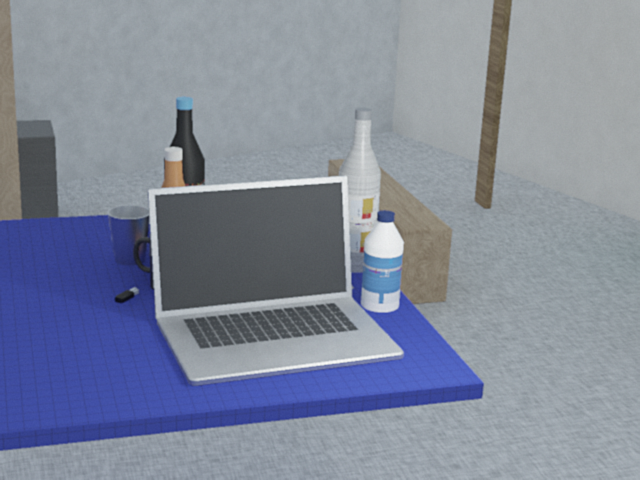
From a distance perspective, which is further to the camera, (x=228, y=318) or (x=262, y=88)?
(x=262, y=88)

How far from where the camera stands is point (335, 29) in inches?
220.27

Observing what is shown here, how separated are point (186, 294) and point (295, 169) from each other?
349.4 centimetres

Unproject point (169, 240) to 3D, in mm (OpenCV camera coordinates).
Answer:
(-245, 1, 1796)

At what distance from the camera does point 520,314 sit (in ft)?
12.408

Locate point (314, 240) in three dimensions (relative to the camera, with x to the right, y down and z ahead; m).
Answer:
(-0.009, 0.001, 1.883)

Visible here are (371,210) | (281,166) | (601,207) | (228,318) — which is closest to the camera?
(228,318)

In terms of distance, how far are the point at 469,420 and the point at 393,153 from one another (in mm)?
2709

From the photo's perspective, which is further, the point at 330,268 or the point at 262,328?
the point at 330,268

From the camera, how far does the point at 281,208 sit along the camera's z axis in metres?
1.857

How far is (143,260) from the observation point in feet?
6.741

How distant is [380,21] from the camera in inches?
226.45

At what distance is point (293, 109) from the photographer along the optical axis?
18.348 feet

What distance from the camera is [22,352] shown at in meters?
1.691

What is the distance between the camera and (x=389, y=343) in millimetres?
1748

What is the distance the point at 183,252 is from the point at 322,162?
3635 mm

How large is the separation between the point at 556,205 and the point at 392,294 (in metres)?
3.194
